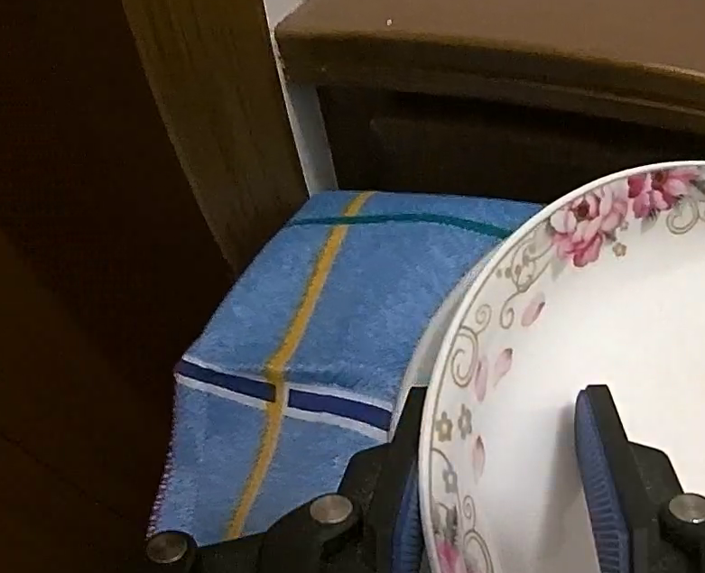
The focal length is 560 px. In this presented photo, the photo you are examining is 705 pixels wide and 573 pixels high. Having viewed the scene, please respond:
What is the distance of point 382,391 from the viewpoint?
0.150m

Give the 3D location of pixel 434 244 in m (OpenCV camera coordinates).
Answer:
(0.027, -0.014, 0.181)

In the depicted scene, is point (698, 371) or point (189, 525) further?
point (189, 525)

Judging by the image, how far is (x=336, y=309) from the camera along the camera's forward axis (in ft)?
0.580

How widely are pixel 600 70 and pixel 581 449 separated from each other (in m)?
0.139

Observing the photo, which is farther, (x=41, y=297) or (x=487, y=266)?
(x=41, y=297)

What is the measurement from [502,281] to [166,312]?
0.663 ft

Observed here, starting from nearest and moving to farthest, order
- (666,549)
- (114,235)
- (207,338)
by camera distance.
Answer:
(666,549) → (207,338) → (114,235)

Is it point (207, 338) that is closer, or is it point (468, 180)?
point (207, 338)

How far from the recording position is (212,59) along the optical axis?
172 millimetres

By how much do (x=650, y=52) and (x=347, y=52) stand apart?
0.118m

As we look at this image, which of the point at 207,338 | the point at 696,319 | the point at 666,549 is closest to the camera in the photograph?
the point at 666,549

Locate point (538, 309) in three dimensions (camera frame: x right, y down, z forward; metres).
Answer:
(0.043, 0.005, 0.123)

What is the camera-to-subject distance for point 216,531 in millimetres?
149

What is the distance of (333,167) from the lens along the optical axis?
0.892ft

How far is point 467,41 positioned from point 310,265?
0.326 feet

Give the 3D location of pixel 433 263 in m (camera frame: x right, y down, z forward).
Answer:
(0.026, -0.007, 0.176)

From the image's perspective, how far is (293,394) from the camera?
0.163m

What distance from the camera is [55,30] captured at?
149 mm

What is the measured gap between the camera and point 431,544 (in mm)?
82

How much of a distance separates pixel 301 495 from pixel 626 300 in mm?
99

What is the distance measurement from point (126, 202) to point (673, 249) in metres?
0.194

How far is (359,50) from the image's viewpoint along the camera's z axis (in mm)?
206
